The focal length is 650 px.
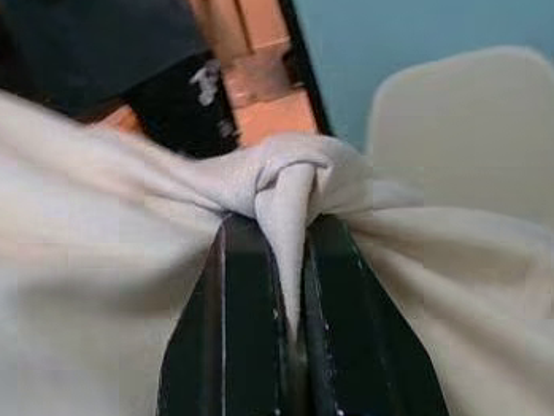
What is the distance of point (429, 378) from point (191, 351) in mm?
28

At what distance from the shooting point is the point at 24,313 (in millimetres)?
88

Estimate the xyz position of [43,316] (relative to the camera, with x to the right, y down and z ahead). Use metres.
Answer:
(-0.033, 0.015, 0.089)

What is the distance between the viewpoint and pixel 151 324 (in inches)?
3.90

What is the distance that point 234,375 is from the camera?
73 millimetres

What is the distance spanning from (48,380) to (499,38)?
2.837 ft

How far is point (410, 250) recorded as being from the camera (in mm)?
113

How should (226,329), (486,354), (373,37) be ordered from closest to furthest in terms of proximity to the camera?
(226,329) < (486,354) < (373,37)

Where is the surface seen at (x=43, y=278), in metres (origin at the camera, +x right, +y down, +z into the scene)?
(-0.035, 0.010, 0.094)

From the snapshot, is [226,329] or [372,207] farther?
[372,207]

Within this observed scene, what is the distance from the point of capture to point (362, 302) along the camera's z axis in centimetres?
8.3

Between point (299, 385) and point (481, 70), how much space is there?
84.9cm

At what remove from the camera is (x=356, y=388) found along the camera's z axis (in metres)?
0.072

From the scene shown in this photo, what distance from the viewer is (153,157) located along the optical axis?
0.119 metres

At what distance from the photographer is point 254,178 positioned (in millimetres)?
96

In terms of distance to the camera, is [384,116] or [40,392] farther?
[384,116]

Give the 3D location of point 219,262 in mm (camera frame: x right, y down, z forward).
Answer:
(-8, 7, 85)

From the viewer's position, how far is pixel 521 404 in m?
0.103

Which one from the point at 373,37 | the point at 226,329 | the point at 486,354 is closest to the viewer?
the point at 226,329

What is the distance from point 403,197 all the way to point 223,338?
0.051 meters

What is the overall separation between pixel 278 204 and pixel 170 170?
29 millimetres

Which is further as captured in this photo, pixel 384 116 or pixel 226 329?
pixel 384 116
